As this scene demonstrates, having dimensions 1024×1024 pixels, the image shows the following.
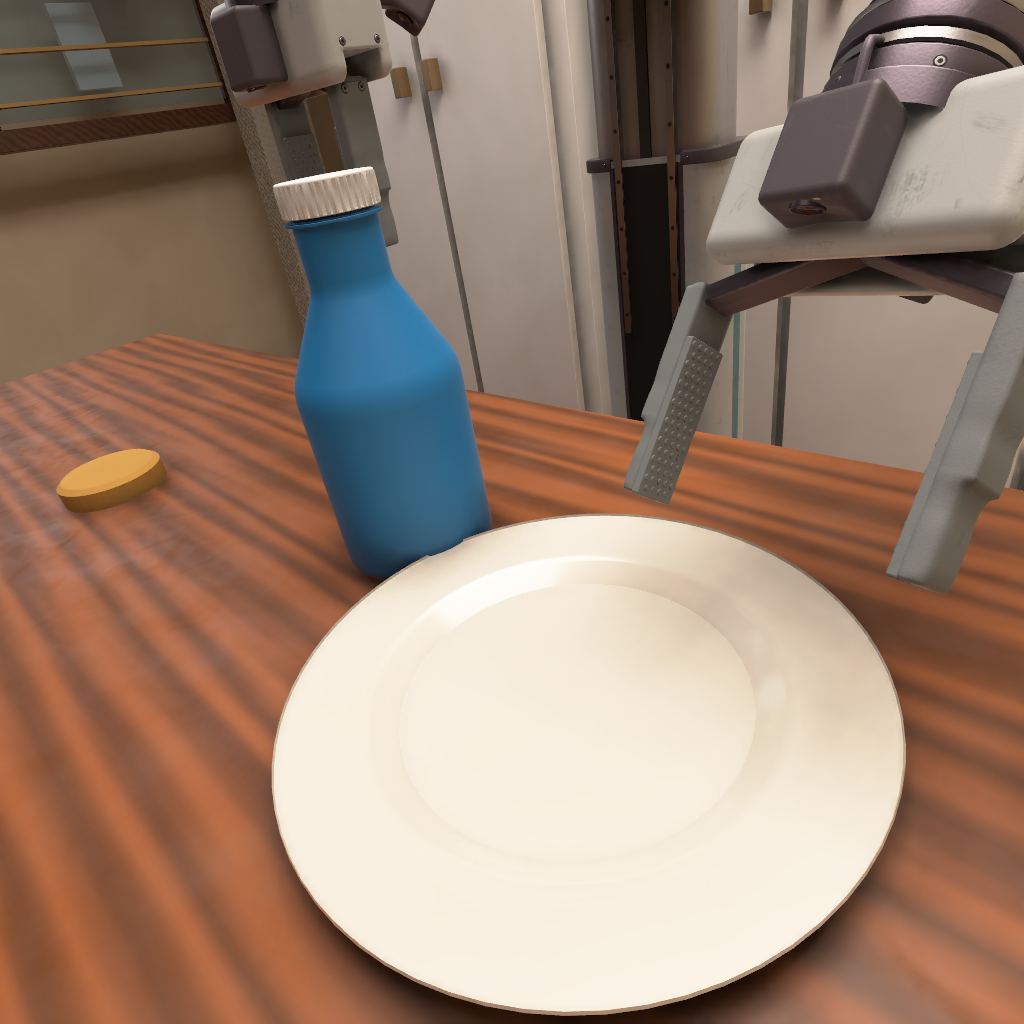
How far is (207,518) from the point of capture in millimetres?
518

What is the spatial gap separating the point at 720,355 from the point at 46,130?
9.056 ft

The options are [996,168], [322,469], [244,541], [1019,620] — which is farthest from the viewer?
[244,541]

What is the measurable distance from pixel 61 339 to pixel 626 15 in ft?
8.85

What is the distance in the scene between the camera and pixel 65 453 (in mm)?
702

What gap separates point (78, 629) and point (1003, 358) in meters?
0.48

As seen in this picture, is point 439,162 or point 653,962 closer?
point 653,962

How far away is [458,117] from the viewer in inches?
60.27

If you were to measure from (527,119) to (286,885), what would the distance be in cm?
152.9

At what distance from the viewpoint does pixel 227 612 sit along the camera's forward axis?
1.328 ft

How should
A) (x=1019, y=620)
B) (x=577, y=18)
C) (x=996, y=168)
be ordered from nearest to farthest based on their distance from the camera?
(x=996, y=168) → (x=1019, y=620) → (x=577, y=18)

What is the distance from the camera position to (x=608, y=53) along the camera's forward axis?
0.82m

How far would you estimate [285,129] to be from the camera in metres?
0.42

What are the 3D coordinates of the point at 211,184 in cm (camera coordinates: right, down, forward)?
(-133.1, -145.1, 292.7)

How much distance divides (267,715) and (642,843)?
0.19m

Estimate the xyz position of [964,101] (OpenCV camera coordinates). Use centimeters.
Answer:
(13.5, -12.2, 19.7)

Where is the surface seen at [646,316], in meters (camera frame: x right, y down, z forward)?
(0.197, -0.287, 0.970)

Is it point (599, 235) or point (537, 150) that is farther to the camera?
point (537, 150)

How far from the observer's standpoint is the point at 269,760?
300 mm

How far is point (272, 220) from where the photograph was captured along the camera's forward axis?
2.74 metres

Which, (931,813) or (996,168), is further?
(931,813)

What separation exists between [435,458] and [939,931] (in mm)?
285

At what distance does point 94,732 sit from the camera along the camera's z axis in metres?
0.33
